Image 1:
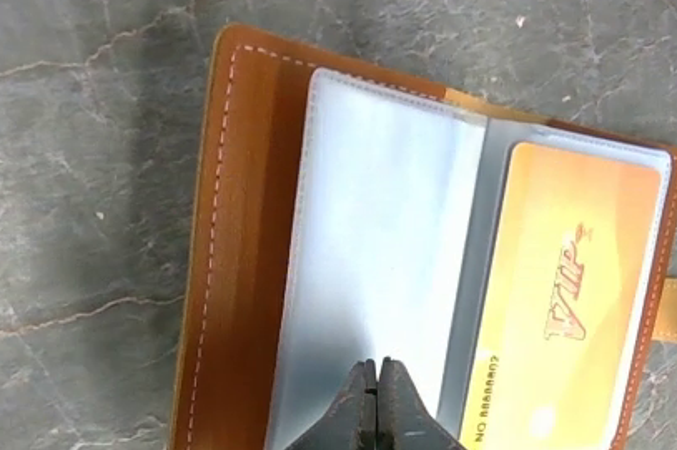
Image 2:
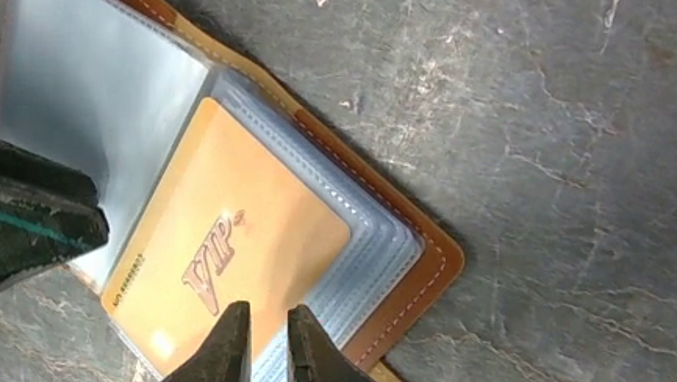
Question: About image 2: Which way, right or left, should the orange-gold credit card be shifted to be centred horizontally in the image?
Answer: Right

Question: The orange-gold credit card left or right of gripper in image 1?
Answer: Right

